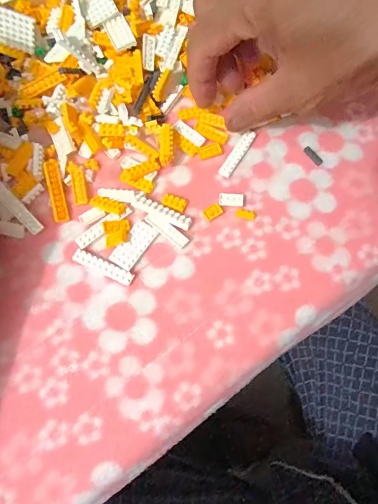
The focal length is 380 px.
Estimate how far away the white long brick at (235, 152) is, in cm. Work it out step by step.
Edges: (252, 131), (222, 177)
Real span ~ 3.8 cm
Apparent span = sqrt((252 - 222)**2 + (177 - 131)**2) = 55 px
Distance from the camera = focal length * real span / apparent span = 380 * 3.8 / 55 = 26.3 cm
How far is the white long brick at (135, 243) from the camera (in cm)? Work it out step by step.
Edges: (150, 224), (118, 265)
Real span ~ 3.3 cm
Apparent span = sqrt((150 - 118)**2 + (265 - 224)**2) = 52 px
Distance from the camera = focal length * real span / apparent span = 380 * 3.3 / 52 = 24.1 cm
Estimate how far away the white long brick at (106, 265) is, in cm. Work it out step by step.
Edges: (74, 253), (132, 281)
Real span ~ 4.1 cm
Apparent span = sqrt((132 - 74)**2 + (281 - 253)**2) = 64 px
Distance from the camera = focal length * real span / apparent span = 380 * 4.1 / 64 = 24.3 cm
